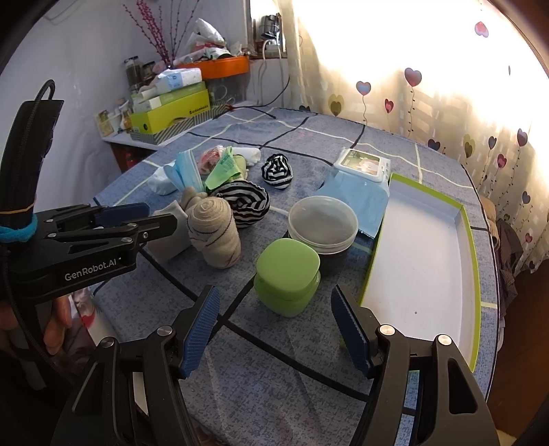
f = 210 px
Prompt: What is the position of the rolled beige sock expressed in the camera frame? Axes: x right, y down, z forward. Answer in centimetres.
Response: (-5.3, -0.1, 18.7)

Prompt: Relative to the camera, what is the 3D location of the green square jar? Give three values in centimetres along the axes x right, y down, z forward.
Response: (1.2, 3.2, 16.1)

